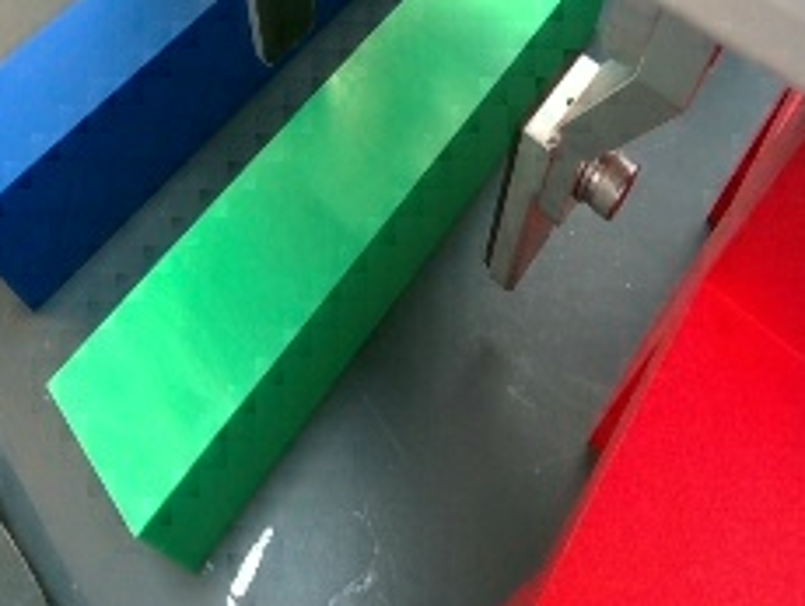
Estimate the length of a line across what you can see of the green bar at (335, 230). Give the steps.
True size: about 5.2 cm
Edges: (249, 166), (407, 283)
Size in the image = sqrt((407 - 249)^2 + (283 - 166)^2) = 197 px
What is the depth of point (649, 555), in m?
0.077
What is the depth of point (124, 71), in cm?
16.4
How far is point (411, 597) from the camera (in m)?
0.135
